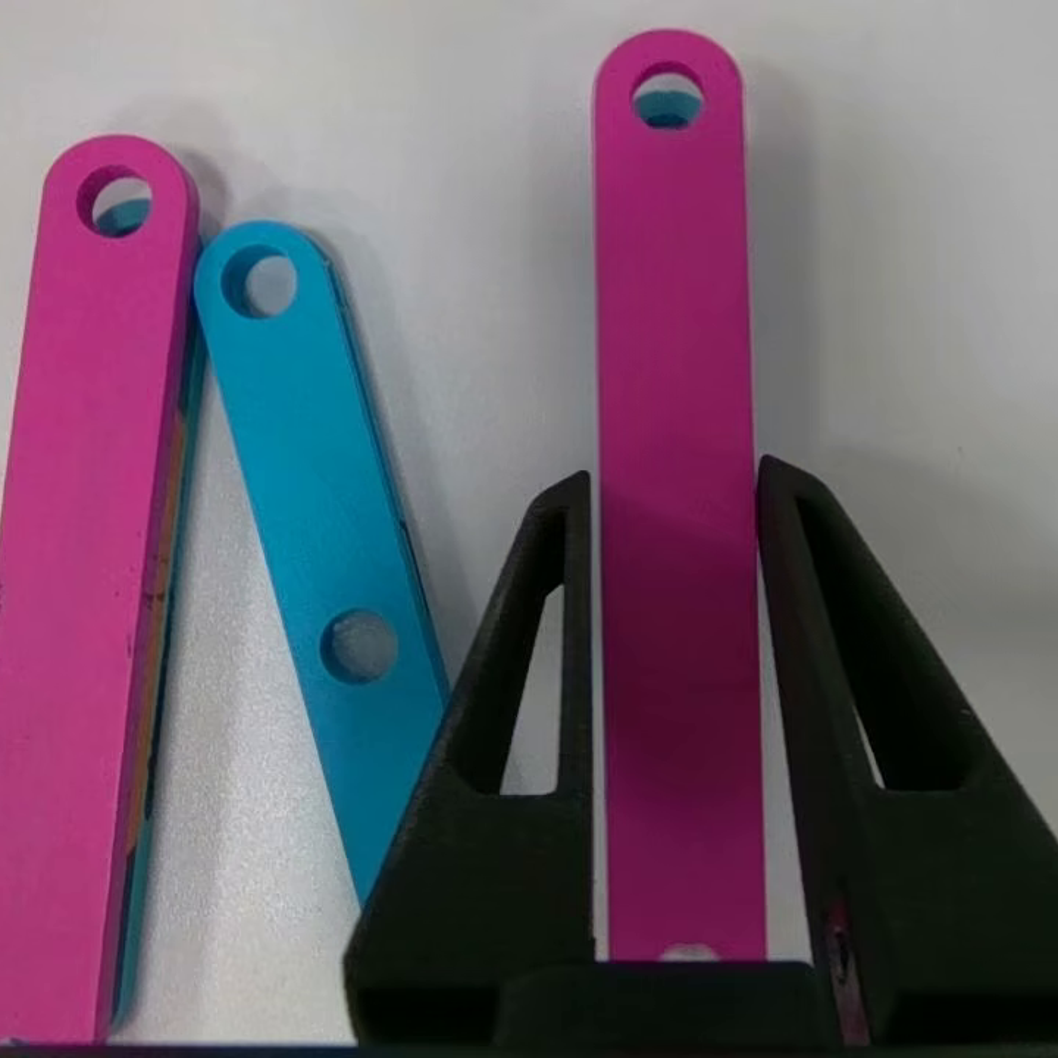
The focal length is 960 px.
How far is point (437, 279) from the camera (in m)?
0.133
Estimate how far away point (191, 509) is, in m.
0.132
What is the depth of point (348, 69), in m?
0.135
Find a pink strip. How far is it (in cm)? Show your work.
Pixel: (669, 171)
Edge pixels: (600, 497), (753, 494)
Size in the image = √((753 − 600)² + (497 − 494)²) = 153 px
Physical size ≈ 1.9 cm
Distance from the camera = focal length × physical size ÷ size in the image = 960 × 1.9 ÷ 153 = 11.9 cm
